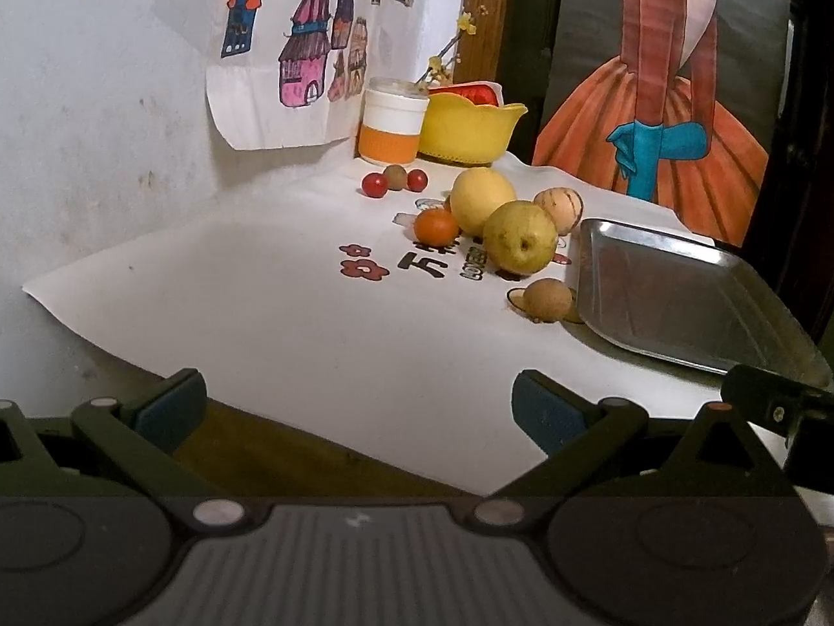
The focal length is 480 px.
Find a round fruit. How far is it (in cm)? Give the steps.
Location: (435, 227)
Endpoints: (413, 227), (458, 227)
Size in pixels = 458 − 413 = 45 px
True size ≈ 3.5 cm
Distance = focal length × true size ÷ size in pixels = 480 × 3.5 ÷ 45 = 37.3 cm
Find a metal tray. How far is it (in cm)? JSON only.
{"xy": [668, 297], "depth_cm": 33.1}
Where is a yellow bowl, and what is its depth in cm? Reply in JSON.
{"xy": [460, 130], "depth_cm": 63.8}
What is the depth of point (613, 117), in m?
0.924
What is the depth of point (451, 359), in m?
0.221
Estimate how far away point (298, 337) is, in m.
0.220
